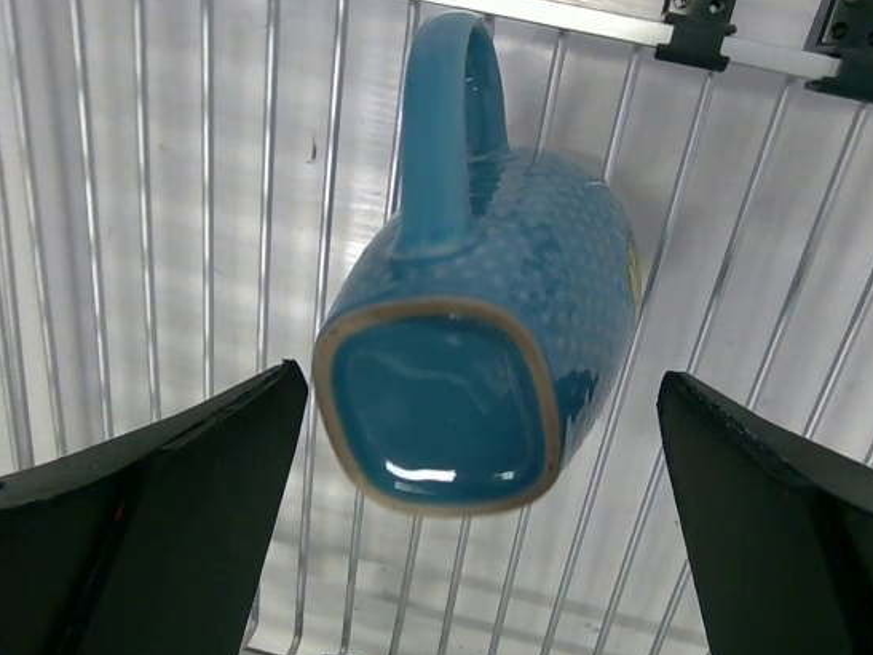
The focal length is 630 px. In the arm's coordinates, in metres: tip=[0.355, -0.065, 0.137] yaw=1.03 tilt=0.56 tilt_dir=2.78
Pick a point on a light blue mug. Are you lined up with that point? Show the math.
Light blue mug: pixel (473, 339)
Going straight down, the gripper lands at: (480, 381)
Offset right in the picture ~ 0.002 m
Offset up in the picture ~ 0.021 m
Picture right, in the arm's axes = (cos(yaw), sin(yaw)) = (cos(1.03), sin(1.03)) = (0.515, 0.857)
Picture up, in the arm's axes = (-sin(yaw), cos(yaw)) = (-0.857, 0.515)
Move = offset right * picture right + offset up * picture up = 0.002 * (0.515, 0.857) + 0.021 * (-0.857, 0.515) = (-0.017, 0.013) m
New position = tip + move = (0.355, -0.065) + (-0.017, 0.013) = (0.338, -0.052) m
Length of the move = sqrt((-0.017)**2 + 0.013**2) = 0.021 m
Lined up (within 0.02 m)? 0.021 >= 0.02, so no
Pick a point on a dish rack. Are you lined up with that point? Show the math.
Dish rack: pixel (197, 128)
Going straight down, the gripper lands at: (480, 381)
Offset right in the picture ~ -0.143 m
Offset up in the picture ~ 0.050 m
Picture right, in the arm's axes = (cos(yaw), sin(yaw)) = (cos(1.03), sin(1.03)) = (0.515, 0.857)
Picture up, in the arm's axes = (-sin(yaw), cos(yaw)) = (-0.857, 0.515)
Move = offset right * picture right + offset up * picture up = -0.143 * (0.515, 0.857) + 0.050 * (-0.857, 0.515) = (-0.116, -0.097) m
New position = tip + move = (0.355, -0.065) + (-0.116, -0.097) = (0.239, -0.162) m
Length of the move = sqrt((-0.116)**2 + (-0.097)**2) = 0.151 m
Lined up (within 0.02 m)? 0.151 >= 0.02, so no
